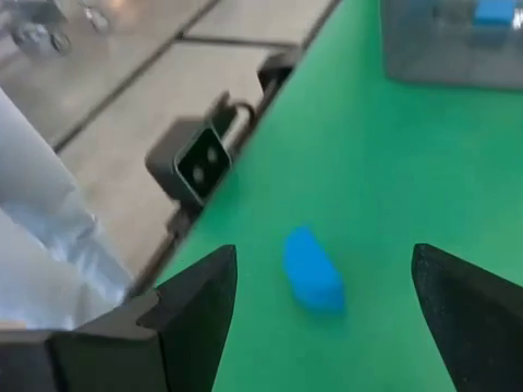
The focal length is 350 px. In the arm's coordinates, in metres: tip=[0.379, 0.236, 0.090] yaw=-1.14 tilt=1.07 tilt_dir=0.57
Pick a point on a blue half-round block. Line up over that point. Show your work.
Blue half-round block: pixel (315, 279)
Going straight down, the gripper lands at: (353, 344)
Offset right in the picture ~ -0.013 m
Offset up in the picture ~ 0.022 m
Picture right, in the arm's axes = (cos(yaw), sin(yaw)) = (cos(-1.14), sin(-1.14)) = (0.418, -0.909)
Picture up, in the arm's axes = (-sin(yaw), cos(yaw)) = (0.909, 0.418)
Move = offset right * picture right + offset up * picture up = -0.013 * (0.418, -0.909) + 0.022 * (0.909, 0.418) = (0.015, 0.021) m
Goal = tip + move = (0.379, 0.236) + (0.015, 0.021) = (0.394, 0.257) m
Distance to move = sqrt(0.015**2 + 0.021**2) = 0.026 m
Already lined up (within 0.02 m)? 0.026 >= 0.02, so no
